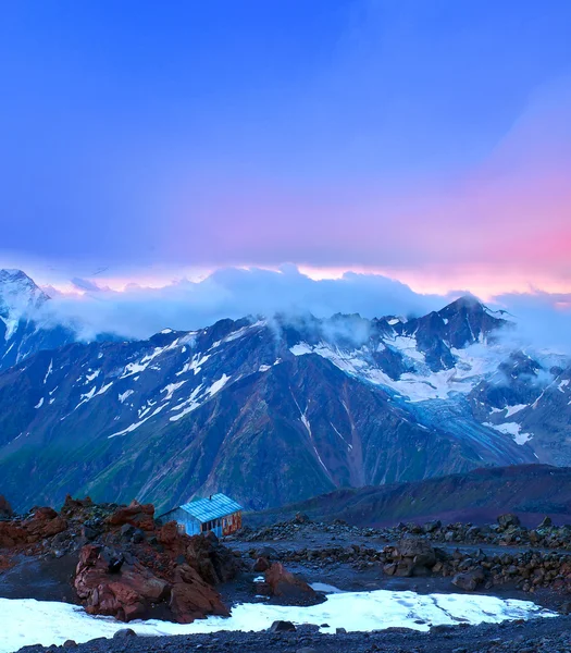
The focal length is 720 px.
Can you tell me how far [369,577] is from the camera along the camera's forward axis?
41.9 meters

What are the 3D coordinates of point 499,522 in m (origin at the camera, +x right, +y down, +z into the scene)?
(17.70, 16.22, 59.41)

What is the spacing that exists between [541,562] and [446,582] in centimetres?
548

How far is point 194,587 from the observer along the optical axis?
3152 cm

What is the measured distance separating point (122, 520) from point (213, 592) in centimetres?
807

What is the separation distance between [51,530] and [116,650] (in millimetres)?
16730

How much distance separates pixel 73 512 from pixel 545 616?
25.9m

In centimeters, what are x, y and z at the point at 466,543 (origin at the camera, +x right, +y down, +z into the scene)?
(1342, 1612, 5344)

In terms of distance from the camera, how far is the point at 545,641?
74.1 ft

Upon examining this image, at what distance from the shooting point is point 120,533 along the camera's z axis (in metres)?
35.9

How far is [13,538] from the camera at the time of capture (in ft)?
126

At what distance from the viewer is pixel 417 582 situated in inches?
1587

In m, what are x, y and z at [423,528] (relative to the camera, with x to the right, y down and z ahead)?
(11.29, 16.49, 58.78)

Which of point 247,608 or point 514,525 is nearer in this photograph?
point 247,608

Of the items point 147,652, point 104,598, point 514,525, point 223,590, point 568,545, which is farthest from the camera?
point 514,525

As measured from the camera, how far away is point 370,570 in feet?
142

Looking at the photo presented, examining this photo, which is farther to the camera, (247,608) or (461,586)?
(461,586)

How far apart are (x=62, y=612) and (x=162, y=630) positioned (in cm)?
430

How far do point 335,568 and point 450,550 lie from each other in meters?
9.53

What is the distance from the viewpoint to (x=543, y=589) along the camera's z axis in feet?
125

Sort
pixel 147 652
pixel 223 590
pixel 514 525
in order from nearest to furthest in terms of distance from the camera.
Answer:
pixel 147 652 → pixel 223 590 → pixel 514 525

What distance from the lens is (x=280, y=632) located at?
88.6 feet
